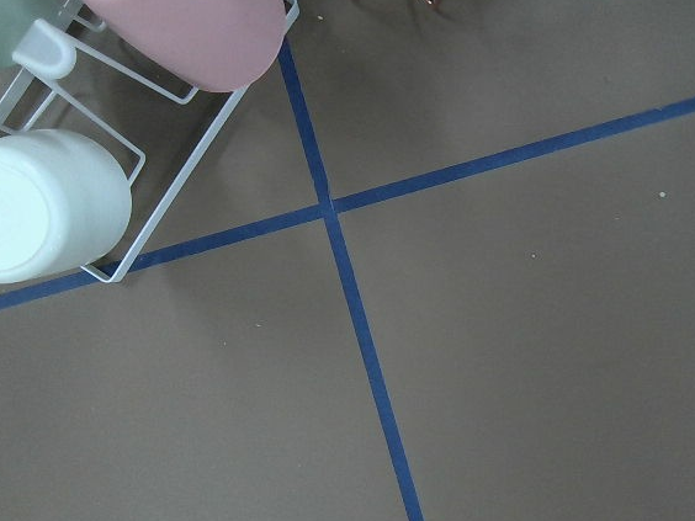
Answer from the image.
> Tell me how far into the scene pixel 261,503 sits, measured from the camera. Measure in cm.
39 cm
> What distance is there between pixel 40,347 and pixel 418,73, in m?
0.32 m
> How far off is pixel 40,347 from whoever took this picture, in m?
0.39 m
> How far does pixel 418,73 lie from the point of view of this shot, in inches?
15 in
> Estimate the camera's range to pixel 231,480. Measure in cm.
39 cm
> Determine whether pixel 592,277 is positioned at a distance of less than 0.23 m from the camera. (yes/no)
no
